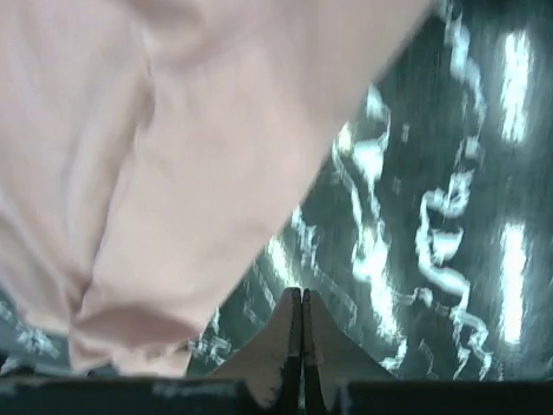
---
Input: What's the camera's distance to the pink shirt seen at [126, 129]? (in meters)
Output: Approx. 0.234 m.
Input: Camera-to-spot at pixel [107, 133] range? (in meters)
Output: Approx. 0.241 m.
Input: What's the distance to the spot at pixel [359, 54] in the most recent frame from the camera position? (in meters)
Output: Approx. 0.167 m.
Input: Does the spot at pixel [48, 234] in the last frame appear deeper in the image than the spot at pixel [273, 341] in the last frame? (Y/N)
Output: Y.
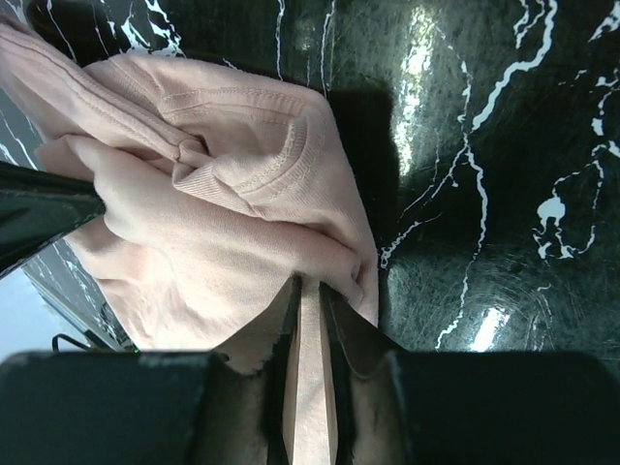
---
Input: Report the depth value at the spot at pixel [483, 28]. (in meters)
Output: Approx. 0.083 m.
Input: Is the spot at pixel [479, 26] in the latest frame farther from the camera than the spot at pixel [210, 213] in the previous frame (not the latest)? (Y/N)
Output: N.
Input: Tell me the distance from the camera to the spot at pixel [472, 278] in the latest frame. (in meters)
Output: Approx. 0.120 m.
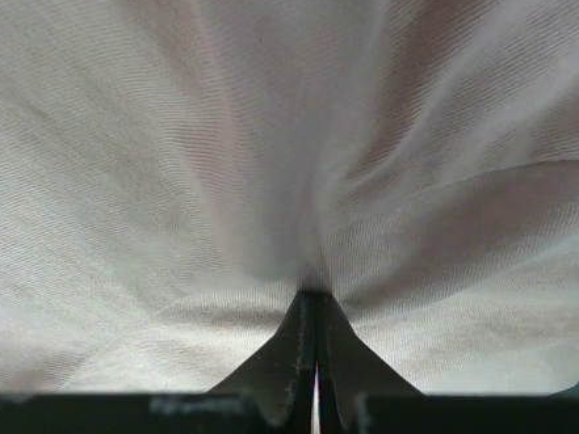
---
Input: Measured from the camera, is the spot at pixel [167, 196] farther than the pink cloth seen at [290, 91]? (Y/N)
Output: Y.
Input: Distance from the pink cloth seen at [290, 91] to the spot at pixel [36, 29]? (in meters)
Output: Approx. 0.043 m.
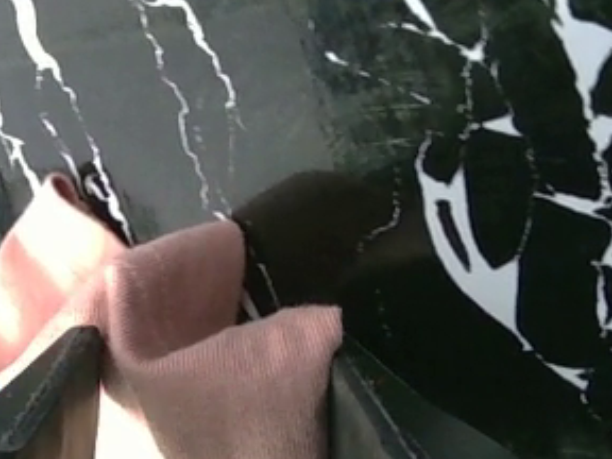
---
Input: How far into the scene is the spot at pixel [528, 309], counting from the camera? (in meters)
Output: Approx. 0.122 m.
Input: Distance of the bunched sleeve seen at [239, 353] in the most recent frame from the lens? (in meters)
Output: Approx. 0.136 m.
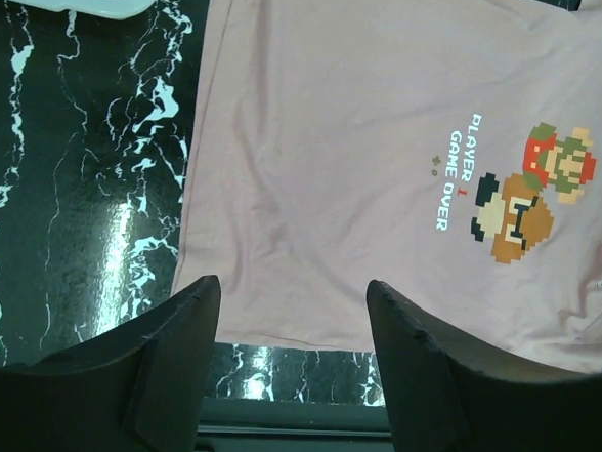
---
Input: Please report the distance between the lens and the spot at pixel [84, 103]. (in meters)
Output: Approx. 0.372 m.
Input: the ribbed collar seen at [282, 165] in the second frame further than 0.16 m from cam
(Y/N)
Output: N.
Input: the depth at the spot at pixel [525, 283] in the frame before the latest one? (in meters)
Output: Approx. 0.121 m.
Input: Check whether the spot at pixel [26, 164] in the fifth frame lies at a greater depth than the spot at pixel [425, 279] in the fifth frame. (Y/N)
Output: N.
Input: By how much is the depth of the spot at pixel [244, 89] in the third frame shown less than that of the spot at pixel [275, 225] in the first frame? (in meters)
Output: 0.149 m.
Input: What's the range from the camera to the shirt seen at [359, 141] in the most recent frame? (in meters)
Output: Approx. 0.435 m.
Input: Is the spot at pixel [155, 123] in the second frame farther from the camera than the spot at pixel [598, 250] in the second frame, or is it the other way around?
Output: The spot at pixel [155, 123] in the second frame.
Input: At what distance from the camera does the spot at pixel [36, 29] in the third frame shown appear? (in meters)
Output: Approx. 0.088 m.
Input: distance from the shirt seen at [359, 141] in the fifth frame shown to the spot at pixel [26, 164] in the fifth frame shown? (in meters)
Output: Approx. 0.326 m.
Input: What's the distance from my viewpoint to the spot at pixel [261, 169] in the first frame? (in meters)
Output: Approx. 0.208 m.
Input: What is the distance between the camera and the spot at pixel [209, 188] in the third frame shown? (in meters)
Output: Approx. 0.111 m.
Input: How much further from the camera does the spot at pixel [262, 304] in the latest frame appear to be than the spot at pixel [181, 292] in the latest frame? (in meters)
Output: Approx. 0.292 m.
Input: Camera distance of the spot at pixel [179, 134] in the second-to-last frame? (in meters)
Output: Approx. 0.161 m.
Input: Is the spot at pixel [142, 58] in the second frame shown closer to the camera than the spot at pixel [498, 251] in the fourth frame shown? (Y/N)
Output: N.
